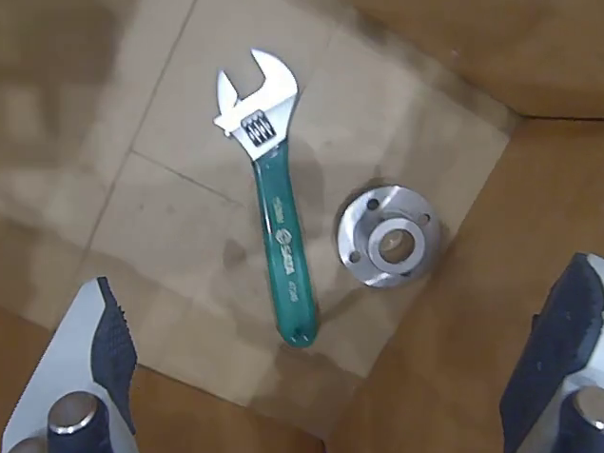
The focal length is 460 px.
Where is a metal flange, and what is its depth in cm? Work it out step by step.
Position in the image: (362, 245)
Edge pixels: (337, 243), (441, 228)
Apparent size = √((441 - 337)² + (243 - 228)²) = 105 px
Physical size ≈ 5.7 cm
Depth = focal length · physical size / apparent size = 460 · 5.7 / 105 = 25.0 cm
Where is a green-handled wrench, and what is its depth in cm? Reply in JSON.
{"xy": [274, 225], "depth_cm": 23.8}
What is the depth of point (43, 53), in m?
0.209
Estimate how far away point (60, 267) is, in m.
0.242
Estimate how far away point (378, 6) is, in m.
0.194
